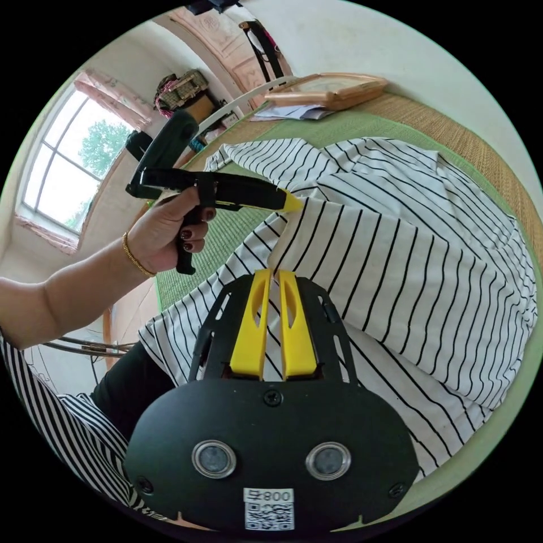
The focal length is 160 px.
depth at the surface at (409,328) = 14.6 centimetres
larger camera distance the surface at (370,181) or the surface at (190,324) = the surface at (190,324)
depth reading for the surface at (177,319) = 30.1 centimetres
camera proximity the surface at (346,258) vs the surface at (323,335) = the surface at (323,335)
the surface at (210,275) camera depth = 30.5 centimetres
distance from the surface at (409,328) to the surface at (323,335) = 16.2 centimetres
